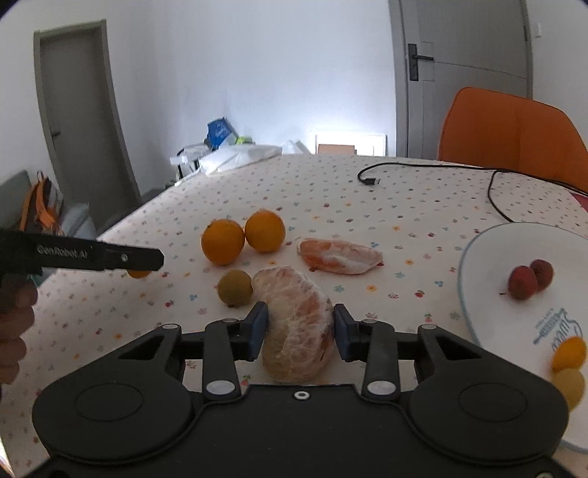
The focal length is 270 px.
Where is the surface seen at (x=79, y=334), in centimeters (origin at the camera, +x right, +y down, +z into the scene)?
(-19.8, 8.1, 17.4)

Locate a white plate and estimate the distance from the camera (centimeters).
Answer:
(489, 257), 16.8 centimeters

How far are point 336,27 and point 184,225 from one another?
1.62 m

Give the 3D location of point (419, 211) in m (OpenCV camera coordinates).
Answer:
(0.133, -0.035, 0.290)

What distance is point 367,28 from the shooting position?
121.0 centimetres

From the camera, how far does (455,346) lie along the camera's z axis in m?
0.07

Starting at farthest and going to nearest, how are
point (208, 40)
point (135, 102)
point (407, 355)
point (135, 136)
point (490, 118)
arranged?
1. point (135, 136)
2. point (135, 102)
3. point (208, 40)
4. point (490, 118)
5. point (407, 355)

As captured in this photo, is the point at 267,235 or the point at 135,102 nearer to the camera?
the point at 267,235

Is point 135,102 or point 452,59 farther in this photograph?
point 135,102

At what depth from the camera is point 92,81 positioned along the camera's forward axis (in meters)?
1.62

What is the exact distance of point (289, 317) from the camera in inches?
4.78

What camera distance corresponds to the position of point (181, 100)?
1.86 meters

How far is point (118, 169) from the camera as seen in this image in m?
2.15

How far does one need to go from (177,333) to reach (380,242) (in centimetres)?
20.7

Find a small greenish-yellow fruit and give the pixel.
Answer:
(235,288)

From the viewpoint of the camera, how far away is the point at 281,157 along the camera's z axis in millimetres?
538

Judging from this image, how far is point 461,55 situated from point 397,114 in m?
0.57

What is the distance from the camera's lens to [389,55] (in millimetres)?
1265

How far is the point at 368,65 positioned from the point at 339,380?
1.69 metres

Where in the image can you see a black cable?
(497, 170)

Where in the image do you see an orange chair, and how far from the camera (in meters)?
(510, 128), 0.512 meters
